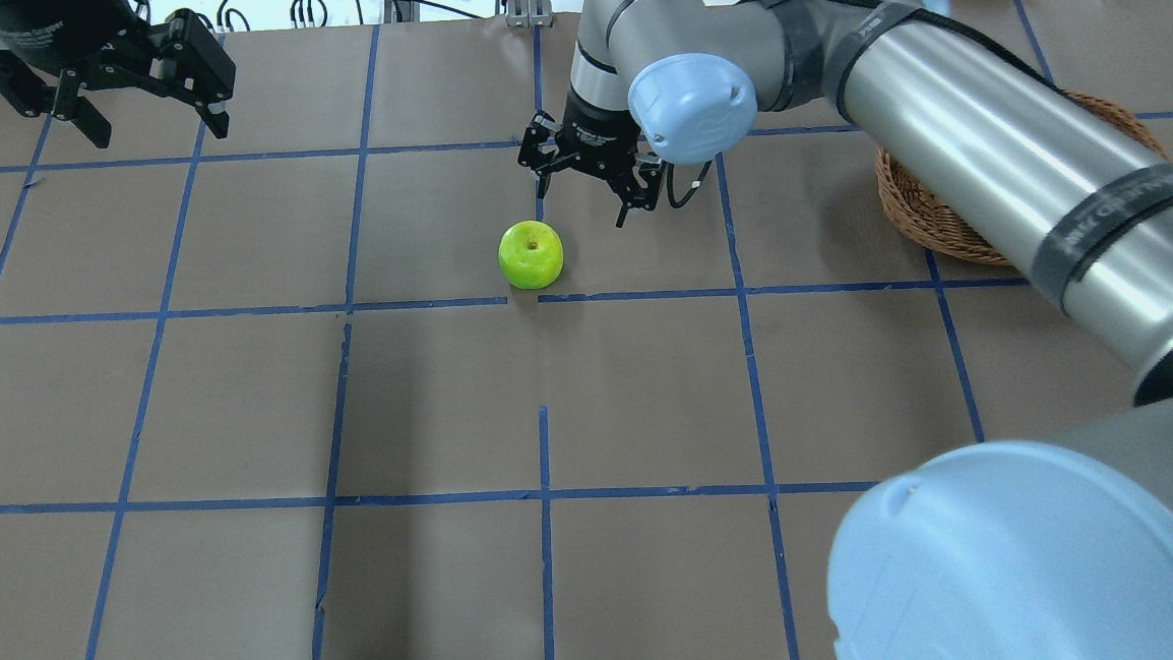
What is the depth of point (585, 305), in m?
0.874
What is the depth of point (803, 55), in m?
0.488
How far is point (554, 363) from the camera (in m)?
0.850
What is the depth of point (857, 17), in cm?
46.2
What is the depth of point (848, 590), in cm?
25.6
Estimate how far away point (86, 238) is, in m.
0.958
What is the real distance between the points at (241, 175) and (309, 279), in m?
0.204
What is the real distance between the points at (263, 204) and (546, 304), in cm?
41.4
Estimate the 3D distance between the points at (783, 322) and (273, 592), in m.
0.656
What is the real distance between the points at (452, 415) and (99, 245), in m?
0.544
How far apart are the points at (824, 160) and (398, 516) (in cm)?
70.5
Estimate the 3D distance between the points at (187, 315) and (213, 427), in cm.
16.0
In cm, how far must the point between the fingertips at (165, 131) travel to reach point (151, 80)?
8.2
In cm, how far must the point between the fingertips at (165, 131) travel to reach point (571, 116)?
33.5
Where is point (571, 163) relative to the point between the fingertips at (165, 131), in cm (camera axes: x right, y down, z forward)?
32.1, -1.0, 16.2
